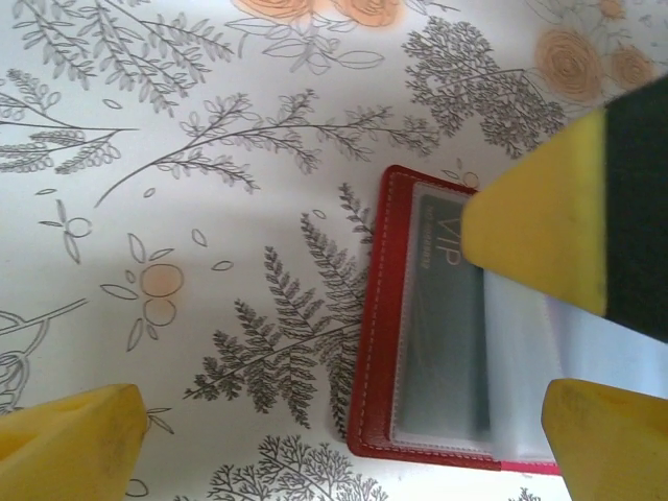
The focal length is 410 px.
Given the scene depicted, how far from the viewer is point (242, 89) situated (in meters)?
0.152

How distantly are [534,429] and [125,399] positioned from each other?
0.440 feet

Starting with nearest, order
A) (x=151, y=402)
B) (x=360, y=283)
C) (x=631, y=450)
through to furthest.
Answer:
1. (x=631, y=450)
2. (x=151, y=402)
3. (x=360, y=283)

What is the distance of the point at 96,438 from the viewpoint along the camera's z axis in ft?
0.277

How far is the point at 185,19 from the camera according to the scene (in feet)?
0.496

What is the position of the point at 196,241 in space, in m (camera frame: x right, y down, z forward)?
(-0.047, -0.003, 0.136)

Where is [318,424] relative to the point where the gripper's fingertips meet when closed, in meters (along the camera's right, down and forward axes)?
(-0.008, 0.023, 0.041)

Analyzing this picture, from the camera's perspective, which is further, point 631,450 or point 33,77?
point 33,77

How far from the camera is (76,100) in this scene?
0.443 feet

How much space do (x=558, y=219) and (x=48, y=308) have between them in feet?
0.452

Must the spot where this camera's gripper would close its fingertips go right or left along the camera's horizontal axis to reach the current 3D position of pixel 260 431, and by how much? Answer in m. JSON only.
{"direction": "left", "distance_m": 0.027}

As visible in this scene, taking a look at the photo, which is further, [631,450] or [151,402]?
[151,402]

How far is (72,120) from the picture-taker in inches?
5.25

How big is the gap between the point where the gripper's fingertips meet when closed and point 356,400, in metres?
0.045

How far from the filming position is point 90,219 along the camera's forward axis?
0.129 metres

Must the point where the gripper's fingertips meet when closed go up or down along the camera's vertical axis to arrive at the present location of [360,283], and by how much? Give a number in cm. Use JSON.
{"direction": "up", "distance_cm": 2.3}

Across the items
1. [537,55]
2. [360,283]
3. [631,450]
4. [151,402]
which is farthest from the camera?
[537,55]

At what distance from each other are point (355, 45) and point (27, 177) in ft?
0.425

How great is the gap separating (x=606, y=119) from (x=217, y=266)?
4.46 inches

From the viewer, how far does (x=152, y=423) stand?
0.122m

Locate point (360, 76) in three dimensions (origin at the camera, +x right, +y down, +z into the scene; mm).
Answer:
(9, -72, 167)

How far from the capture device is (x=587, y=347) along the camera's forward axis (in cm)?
16.4

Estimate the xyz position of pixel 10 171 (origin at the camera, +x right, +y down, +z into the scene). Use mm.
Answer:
(-102, -25, 126)

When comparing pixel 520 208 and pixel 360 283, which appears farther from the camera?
pixel 360 283

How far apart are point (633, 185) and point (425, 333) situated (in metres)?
0.092

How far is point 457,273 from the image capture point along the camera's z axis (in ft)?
0.504

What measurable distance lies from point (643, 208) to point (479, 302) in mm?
94
